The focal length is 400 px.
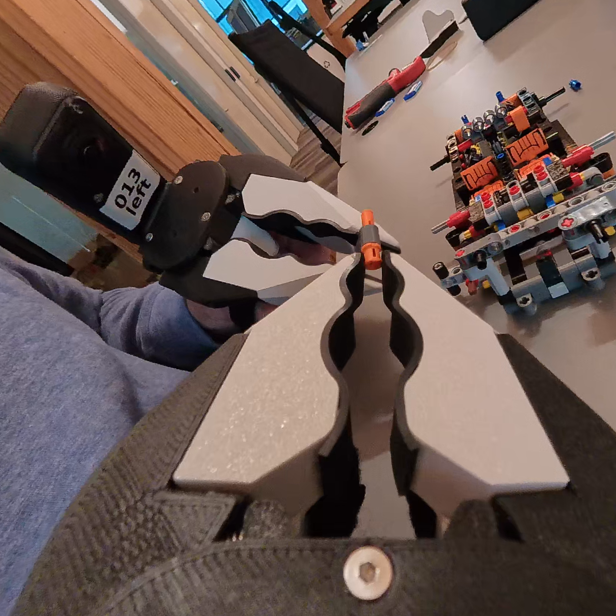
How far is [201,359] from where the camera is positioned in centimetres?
37.6

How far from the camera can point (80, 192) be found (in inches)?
8.59

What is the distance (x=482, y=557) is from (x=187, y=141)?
2.005 ft

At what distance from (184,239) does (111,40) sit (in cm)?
47.7

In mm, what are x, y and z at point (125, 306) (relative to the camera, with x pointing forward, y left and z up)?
(400, 161, 2)

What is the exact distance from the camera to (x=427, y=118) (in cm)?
48.1

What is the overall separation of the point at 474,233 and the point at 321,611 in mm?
224

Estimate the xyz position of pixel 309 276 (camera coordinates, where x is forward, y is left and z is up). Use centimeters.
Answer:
(19.7, -0.2, 1.6)

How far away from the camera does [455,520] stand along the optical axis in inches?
2.22

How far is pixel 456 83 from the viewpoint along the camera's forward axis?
49.4cm

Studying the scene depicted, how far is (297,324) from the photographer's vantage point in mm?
98

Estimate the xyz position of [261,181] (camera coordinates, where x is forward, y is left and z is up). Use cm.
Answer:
(23.3, 2.5, 7.2)

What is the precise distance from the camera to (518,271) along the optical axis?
0.671ft

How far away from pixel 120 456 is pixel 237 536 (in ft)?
0.08

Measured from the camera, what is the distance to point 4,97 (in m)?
0.51

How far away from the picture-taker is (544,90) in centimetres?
32.3
